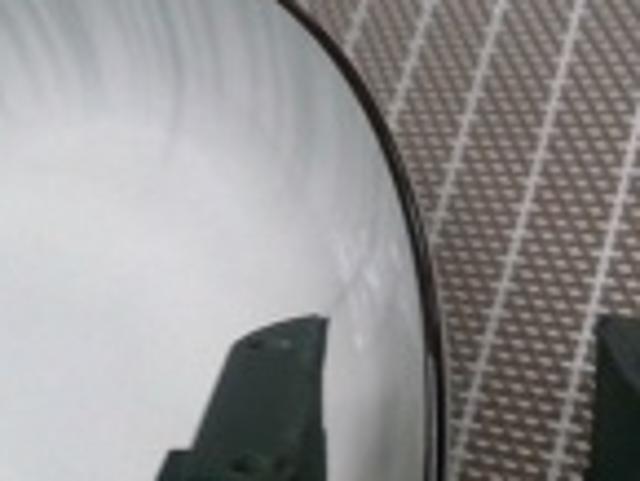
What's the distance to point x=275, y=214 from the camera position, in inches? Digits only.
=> 5.3
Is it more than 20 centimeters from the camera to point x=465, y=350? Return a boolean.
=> false
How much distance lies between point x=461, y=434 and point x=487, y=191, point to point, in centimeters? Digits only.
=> 3.5
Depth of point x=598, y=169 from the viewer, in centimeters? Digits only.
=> 12.7
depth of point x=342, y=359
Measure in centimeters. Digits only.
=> 12.4
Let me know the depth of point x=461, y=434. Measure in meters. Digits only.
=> 0.120
